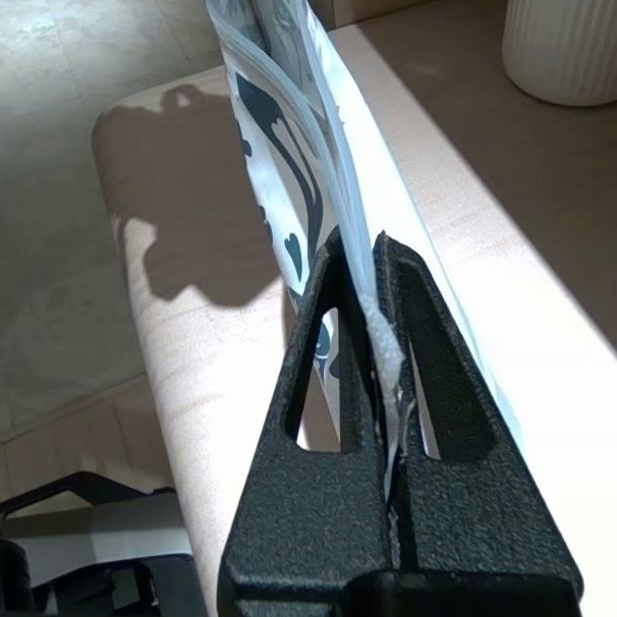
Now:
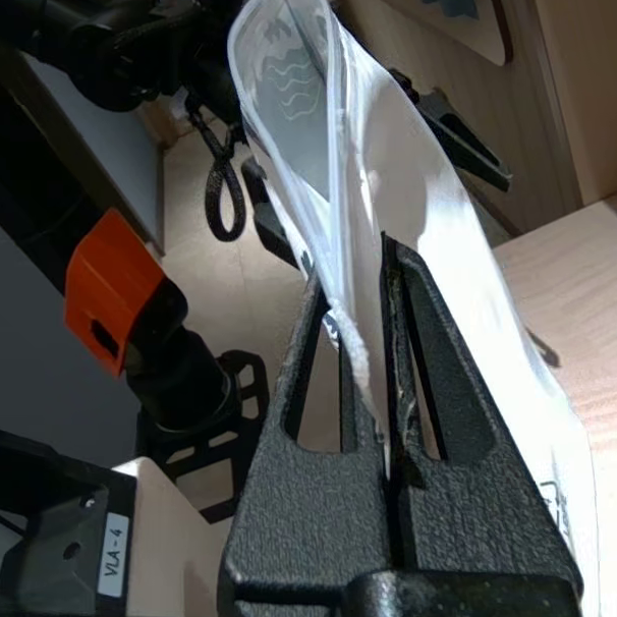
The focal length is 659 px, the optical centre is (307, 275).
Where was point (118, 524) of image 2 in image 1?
out of view
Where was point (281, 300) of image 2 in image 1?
[8, 133]
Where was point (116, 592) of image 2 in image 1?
out of view
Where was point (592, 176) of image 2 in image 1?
out of view
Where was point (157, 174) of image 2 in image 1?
out of view
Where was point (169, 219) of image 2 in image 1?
out of view
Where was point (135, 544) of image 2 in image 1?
out of view
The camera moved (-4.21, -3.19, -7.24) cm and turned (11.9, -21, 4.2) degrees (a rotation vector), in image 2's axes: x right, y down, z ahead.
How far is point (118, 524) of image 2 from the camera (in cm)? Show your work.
Same point in image 1: out of view, so can't triangulate
Estimated depth ≈ 30.5 cm
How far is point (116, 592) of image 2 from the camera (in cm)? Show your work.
Same point in image 1: out of view, so can't triangulate
Estimated depth ≈ 27.9 cm
